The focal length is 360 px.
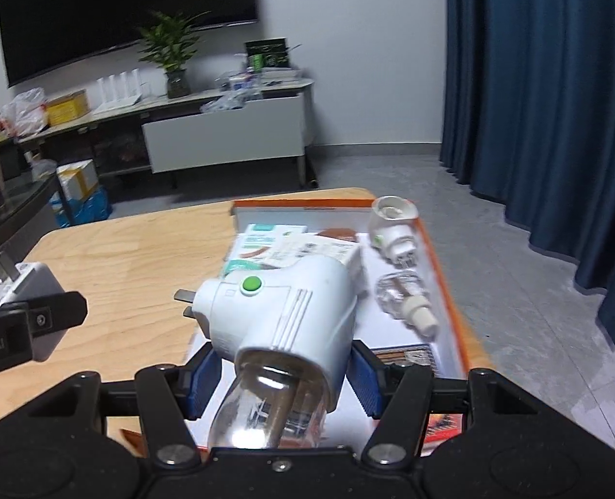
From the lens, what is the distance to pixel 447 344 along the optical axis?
0.896 feet

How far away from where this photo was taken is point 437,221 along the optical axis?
1262mm

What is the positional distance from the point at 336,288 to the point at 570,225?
3.886 ft

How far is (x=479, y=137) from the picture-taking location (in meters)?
1.336

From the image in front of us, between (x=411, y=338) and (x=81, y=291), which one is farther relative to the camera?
(x=81, y=291)

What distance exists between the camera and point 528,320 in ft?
2.679

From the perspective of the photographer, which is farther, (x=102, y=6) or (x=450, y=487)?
(x=102, y=6)

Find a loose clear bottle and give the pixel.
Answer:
(405, 296)

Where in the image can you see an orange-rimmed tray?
(368,332)

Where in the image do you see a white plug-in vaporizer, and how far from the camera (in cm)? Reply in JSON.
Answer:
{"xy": [279, 316], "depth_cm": 11.9}

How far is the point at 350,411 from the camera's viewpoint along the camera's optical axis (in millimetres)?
265

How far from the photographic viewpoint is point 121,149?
138.3 centimetres

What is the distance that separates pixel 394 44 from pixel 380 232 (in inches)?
58.63

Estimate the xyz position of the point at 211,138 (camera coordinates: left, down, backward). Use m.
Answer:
(0.350, -0.417, -1.268)

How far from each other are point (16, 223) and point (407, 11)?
68.39 inches

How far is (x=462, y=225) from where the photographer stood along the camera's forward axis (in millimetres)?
1233

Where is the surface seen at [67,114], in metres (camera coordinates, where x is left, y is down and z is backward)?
(1.106, -0.651, -1.334)

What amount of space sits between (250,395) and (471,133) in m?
1.588

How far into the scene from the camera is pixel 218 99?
1.276 meters

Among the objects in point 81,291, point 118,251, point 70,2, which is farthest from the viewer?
point 70,2
